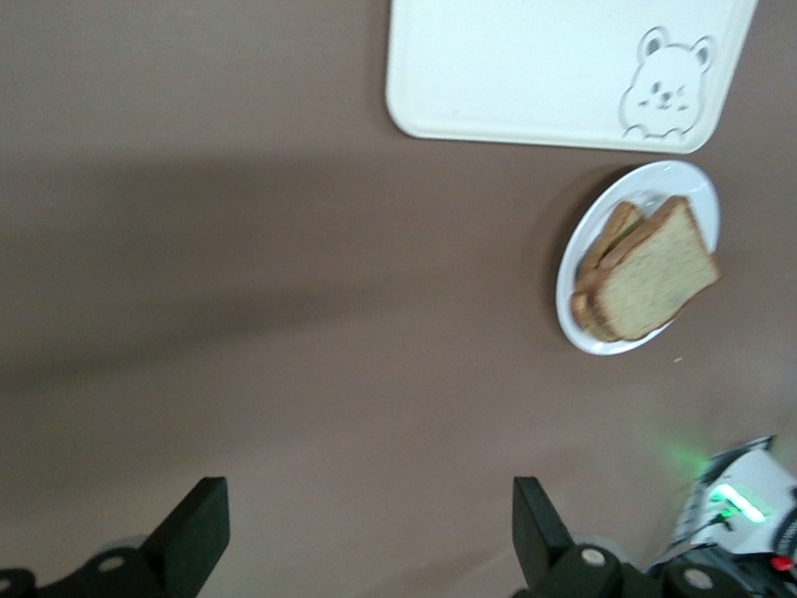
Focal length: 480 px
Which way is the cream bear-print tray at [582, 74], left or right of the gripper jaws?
Right.
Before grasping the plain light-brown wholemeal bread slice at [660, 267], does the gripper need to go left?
No.
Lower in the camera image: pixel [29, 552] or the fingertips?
Pixel [29, 552].
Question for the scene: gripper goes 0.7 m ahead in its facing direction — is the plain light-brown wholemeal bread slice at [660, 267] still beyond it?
No.
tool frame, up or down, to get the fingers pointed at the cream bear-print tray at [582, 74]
Up.
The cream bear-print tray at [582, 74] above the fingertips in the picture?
Yes.
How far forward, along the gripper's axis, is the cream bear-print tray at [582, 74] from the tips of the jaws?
29.7 cm.
